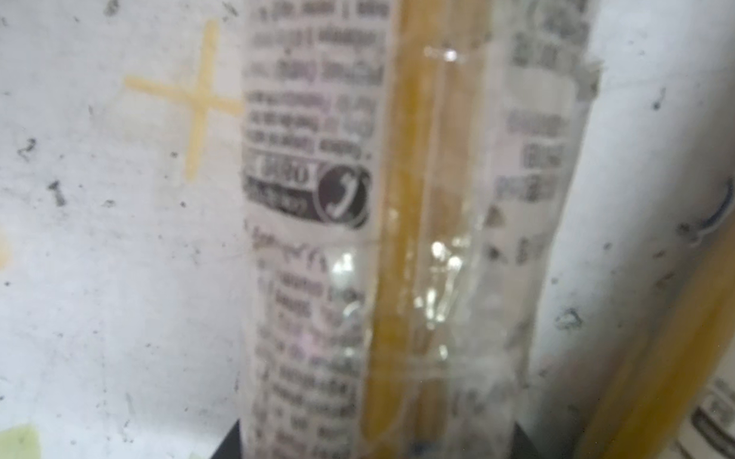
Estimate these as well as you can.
<question>If you measured from the camera, would the spot at pixel [702, 15] or the spot at pixel [26, 361] be closer?</question>
<answer>spot at pixel [702, 15]</answer>
<question>I'd like the distance from the camera to the spot at pixel [225, 226]. (in centimetres) Number only.</question>
<answer>9.2</answer>
<question>Please report the distance between the lens and the spot at pixel [122, 310]. (in centimetres) Number only.</question>
<answer>9.9</answer>
<question>How far does the spot at pixel [672, 267] sit from the spot at pixel [122, 310] in centimetres? Number only.</question>
<answer>12.7</answer>
<question>Give me the depth of the spot at pixel [84, 181]. (in centimetres) Number only.</question>
<answer>9.1</answer>
<question>Along the viewing direction, how far away is the spot at pixel [672, 267] in centimetres? Number only.</question>
<answer>8.9</answer>
